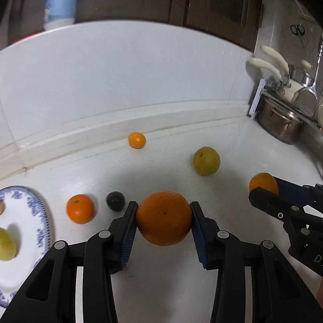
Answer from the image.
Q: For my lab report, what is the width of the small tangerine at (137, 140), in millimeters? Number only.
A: 36
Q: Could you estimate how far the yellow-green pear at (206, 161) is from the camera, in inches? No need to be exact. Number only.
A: 10
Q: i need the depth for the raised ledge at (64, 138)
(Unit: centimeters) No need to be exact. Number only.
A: 25
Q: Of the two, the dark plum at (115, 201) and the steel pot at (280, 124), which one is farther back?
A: steel pot
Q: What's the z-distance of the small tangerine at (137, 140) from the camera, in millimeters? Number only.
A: 292
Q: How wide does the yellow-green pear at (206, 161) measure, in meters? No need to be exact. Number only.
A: 0.05
